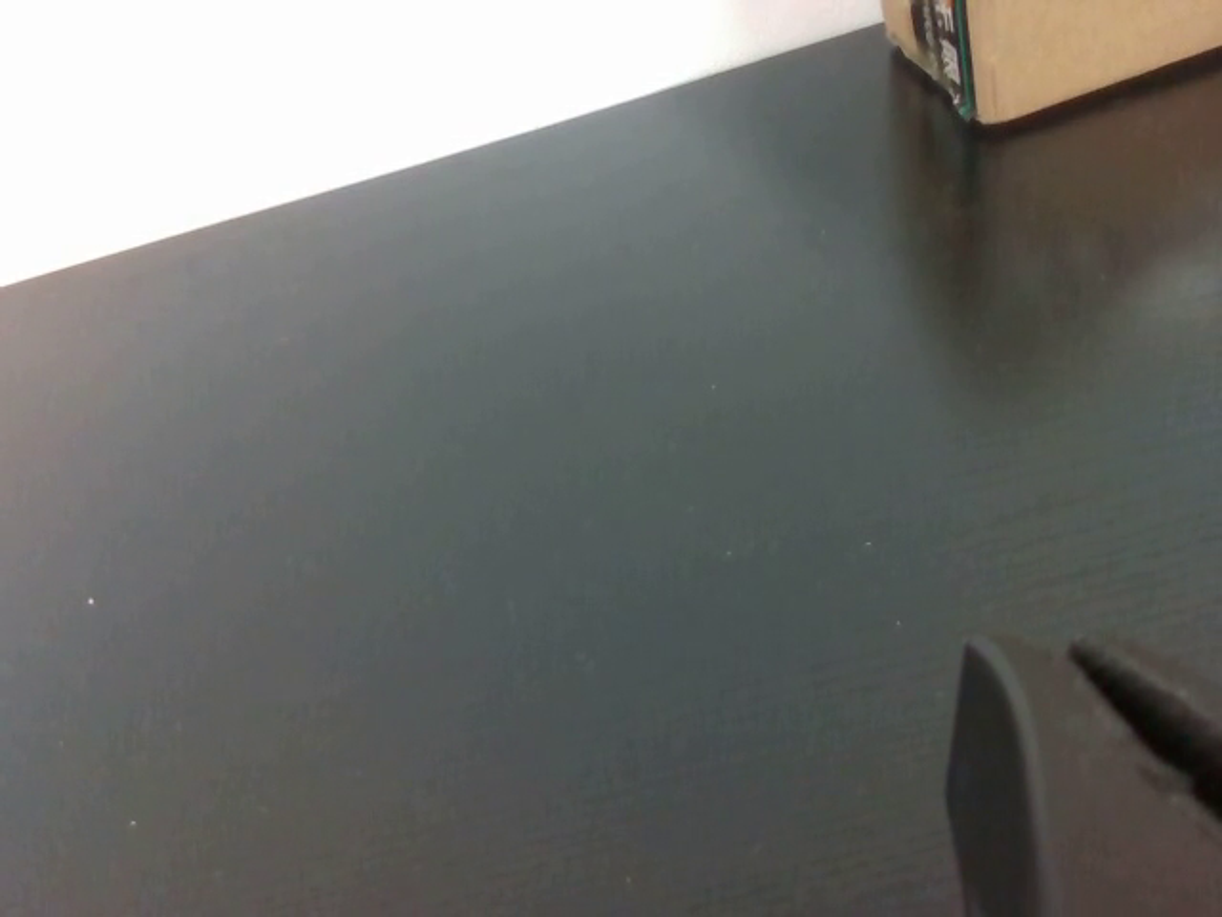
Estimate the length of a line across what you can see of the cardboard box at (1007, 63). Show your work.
True size: about 10.1 cm
Opposite edges: (911, 63), (1180, 63)
Apparent size = 1180 - 911 = 269 px
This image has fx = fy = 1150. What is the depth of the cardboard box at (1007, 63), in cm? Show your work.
Distance = focal length * true size / apparent size = 1150 * 10.1 / 269 = 43.2 cm
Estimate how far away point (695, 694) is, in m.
0.295
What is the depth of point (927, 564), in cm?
30.3
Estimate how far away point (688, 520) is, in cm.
34.0
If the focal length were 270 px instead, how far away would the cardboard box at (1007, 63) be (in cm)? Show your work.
Distance = focal length * true size / apparent size = 270 * 10.1 / 269 = 10.1 cm
